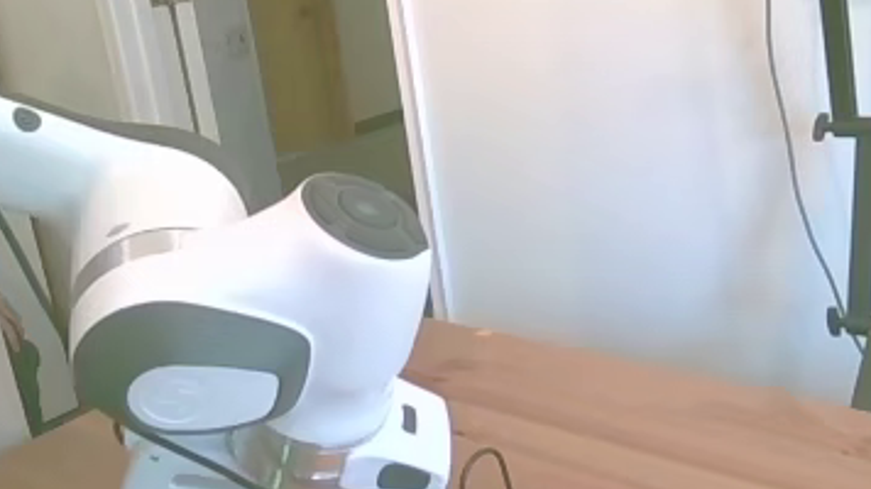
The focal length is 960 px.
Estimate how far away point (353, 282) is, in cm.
46.3
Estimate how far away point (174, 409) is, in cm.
45.5
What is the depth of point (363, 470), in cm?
54.1
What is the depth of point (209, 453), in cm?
55.5
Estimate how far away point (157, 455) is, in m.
0.553
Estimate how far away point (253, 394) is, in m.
0.462
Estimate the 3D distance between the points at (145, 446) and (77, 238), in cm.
13.3
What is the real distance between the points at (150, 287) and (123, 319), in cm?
1.8
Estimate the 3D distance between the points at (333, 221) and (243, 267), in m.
0.048
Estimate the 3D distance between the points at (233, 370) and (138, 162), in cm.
13.7
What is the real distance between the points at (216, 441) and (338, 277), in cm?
16.5
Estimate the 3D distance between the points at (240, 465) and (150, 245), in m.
0.168
